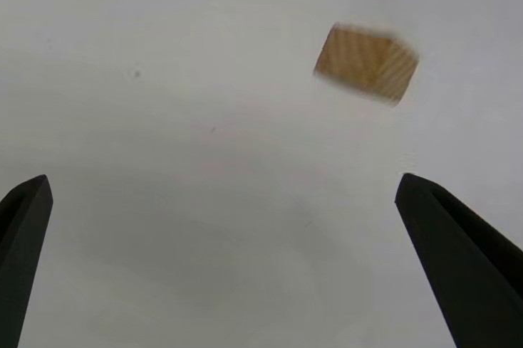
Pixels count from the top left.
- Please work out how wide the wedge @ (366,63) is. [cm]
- 3.1 centimeters
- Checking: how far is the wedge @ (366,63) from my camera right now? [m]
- 0.234 meters
